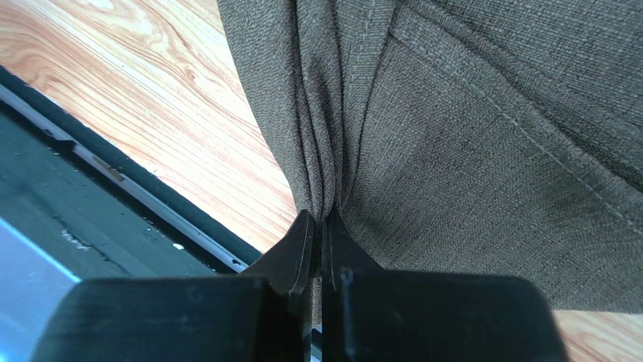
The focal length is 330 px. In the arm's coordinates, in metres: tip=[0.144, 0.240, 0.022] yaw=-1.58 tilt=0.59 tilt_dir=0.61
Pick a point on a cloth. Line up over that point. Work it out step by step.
Cloth: at (447, 111)
Spot straight below the gripper: (322, 208)
Gap right in the picture ≈ 0.050 m
Gap up in the picture ≈ 0.050 m
Picture right, in the arm's axes = (cos(yaw), sin(yaw)) = (cos(-1.58), sin(-1.58)) = (-0.009, -1.000)
Picture up, in the arm's axes = (-sin(yaw), cos(yaw)) = (1.000, -0.009)
Move = gap right × picture right + gap up × picture up = 0.050 × (-0.009, -1.000) + 0.050 × (1.000, -0.009) = (0.050, -0.050) m
Target = tip + move = (0.144, 0.240) + (0.050, -0.050) = (0.194, 0.190) m
Distance to move = √(0.050² + (-0.050)²) = 0.071 m
Lined up before moving (within 0.02 m)? 0.071 ≥ 0.02, so no
